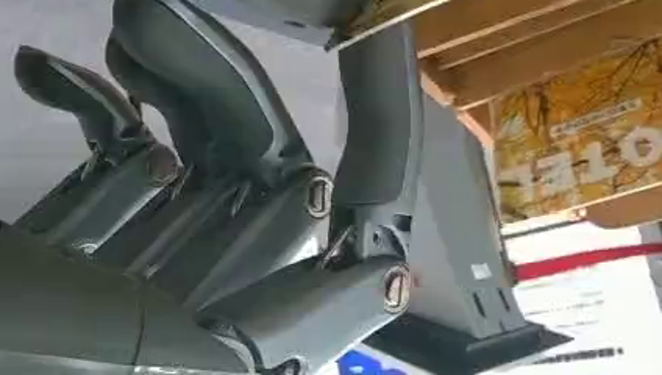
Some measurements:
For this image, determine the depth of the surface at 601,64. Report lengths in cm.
Roughly 16.7 cm.
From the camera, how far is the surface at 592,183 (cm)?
Roughly 15.5 cm.
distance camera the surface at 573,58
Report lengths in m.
Roughly 0.170 m.
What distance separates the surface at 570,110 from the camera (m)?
Roughly 0.167 m.
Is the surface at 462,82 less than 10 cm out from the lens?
No.
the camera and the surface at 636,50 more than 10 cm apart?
Yes.
